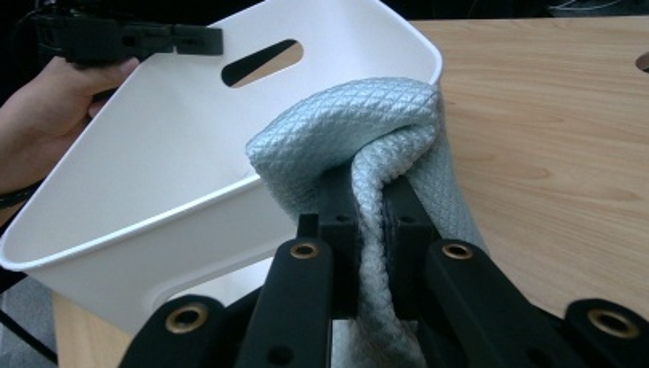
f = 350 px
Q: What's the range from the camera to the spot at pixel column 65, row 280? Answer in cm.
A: 14.2 cm.
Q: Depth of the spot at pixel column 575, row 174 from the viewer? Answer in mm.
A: 241 mm.
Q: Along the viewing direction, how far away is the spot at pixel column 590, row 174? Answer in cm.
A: 23.7 cm.
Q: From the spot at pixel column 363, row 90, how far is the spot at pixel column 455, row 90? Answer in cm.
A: 31.2 cm.
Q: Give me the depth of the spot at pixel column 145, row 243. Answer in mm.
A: 132 mm.
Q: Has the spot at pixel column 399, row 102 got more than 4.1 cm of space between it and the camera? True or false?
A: True.
